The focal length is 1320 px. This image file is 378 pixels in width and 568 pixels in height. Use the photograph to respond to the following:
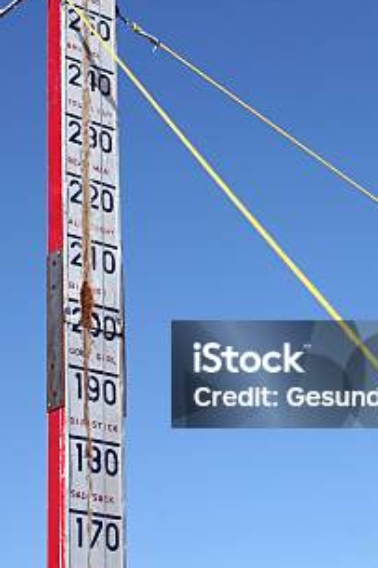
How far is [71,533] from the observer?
11.5 m

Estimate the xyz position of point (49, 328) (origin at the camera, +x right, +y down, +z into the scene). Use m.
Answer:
(-1.27, 0.40, 12.14)

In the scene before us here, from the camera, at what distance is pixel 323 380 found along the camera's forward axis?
51.1 ft

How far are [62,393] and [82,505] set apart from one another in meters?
0.98

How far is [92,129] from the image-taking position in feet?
42.0

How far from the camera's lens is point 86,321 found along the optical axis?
1214 cm

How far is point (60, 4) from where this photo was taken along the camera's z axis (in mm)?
12985

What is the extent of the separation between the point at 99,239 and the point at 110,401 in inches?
60.3

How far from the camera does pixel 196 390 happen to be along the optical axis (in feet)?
50.1

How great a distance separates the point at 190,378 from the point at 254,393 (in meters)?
0.86

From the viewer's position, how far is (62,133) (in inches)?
494

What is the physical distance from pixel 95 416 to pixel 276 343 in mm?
4151

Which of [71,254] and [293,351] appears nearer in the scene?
[71,254]

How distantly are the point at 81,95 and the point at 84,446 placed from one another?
3.40 meters

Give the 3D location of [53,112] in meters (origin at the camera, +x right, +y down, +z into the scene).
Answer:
(-1.31, -1.65, 12.67)

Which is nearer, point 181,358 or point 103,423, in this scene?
point 103,423

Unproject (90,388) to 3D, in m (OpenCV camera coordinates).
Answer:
(-0.88, 0.93, 12.00)

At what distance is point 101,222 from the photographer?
12.6 meters

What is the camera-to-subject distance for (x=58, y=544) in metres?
11.5

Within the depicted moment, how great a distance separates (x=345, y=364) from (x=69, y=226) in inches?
189

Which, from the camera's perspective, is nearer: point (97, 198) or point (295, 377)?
point (97, 198)
